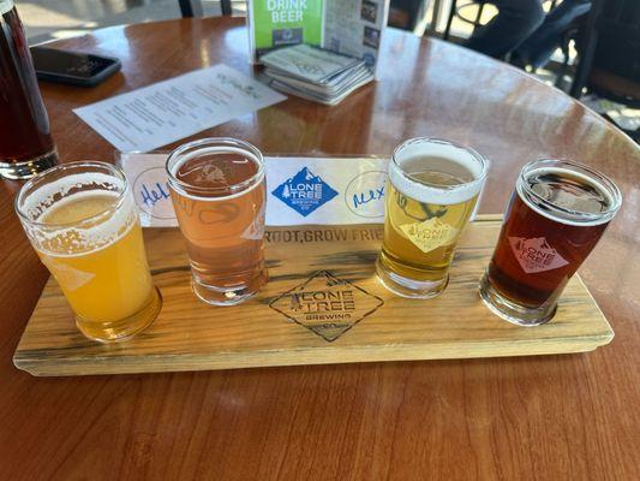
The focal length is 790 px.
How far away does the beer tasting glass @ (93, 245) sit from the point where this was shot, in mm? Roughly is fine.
468 mm

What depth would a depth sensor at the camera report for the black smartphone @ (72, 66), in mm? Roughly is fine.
811 mm

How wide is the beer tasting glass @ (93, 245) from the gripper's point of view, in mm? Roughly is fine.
63 mm

